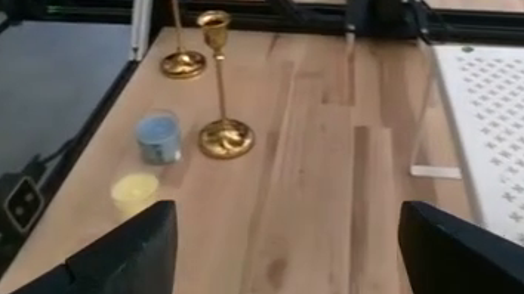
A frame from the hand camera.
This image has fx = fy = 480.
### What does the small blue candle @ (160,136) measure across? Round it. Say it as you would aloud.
Five centimetres

